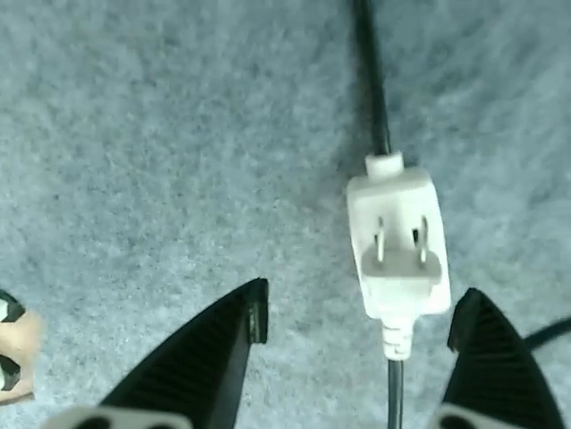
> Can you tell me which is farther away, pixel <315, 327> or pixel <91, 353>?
Pixel <91, 353> is farther.
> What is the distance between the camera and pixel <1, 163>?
It's 0.162 m away.
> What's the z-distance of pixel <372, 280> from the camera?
The camera is 0.131 m from pixel <372, 280>.
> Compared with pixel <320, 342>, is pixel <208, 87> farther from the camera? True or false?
False
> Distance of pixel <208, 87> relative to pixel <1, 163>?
Approximately 0.093 m.
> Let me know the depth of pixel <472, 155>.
It's roughly 0.132 m from the lens.
